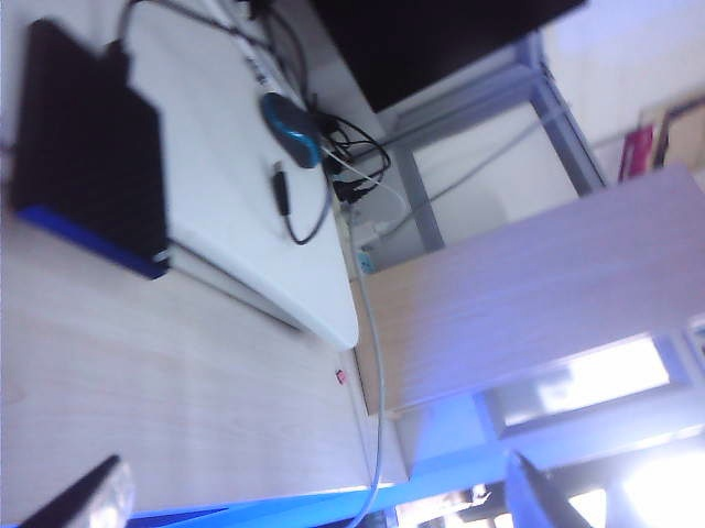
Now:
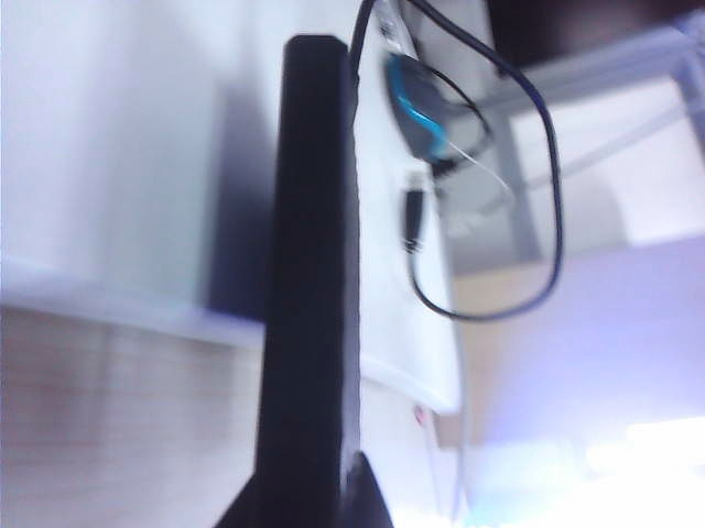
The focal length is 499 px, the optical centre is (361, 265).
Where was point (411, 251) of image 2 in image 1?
[286, 214]
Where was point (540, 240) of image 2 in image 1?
[444, 239]
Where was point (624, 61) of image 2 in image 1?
[488, 94]
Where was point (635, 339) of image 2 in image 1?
[507, 295]
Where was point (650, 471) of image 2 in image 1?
[552, 412]
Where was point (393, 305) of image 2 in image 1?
[260, 239]
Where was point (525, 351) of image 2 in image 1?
[429, 321]
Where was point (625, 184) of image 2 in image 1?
[504, 187]
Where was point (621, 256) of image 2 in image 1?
[490, 234]
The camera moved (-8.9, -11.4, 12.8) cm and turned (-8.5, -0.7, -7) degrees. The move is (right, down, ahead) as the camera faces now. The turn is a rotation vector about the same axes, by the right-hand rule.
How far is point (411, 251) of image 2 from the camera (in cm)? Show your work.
Same point in image 1: (286, 214)
Lens distortion: small
Without the rotation = (286, 214) rotated by (8.5, 0.7, 7) degrees = (302, 129)
Shift in y = 129 − 251 = -122 px
Pixels from centre = 129 − 265 = -136 px
Depth = (focal length × move down − pixels from centre × move ahead) / shift = (499 × (-11.4) − (-136) × 12.8) / (-122) = (-5688.6 − (-1740.8)) / (-122) = -3947.8 / (-122) = 32.4 cm
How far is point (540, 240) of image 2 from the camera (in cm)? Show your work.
Same point in image 1: (444, 239)
Lens distortion: small
Without the rotation = (444, 239) rotated by (8.5, 0.7, 7) degrees = (459, 175)
Shift in x = 459 − 540 = -81 px
Pixels from centre = 459 − 361 = 98 px
Depth = (focal length × move right − pixels from centre × move ahead) / shift = (499 × (-8.9) − 98 × 12.8) / (-81) = (-4441.1 − 1254.4) / (-81) = -5695.5 / (-81) = 70.3 cm
